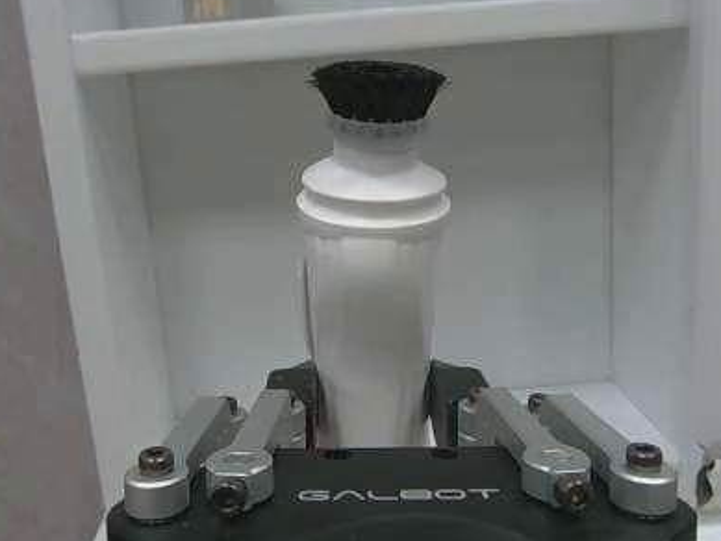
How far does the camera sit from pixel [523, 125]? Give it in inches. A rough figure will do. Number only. 15
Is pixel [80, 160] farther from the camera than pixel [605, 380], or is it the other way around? pixel [605, 380]
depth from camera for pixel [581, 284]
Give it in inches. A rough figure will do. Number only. 16
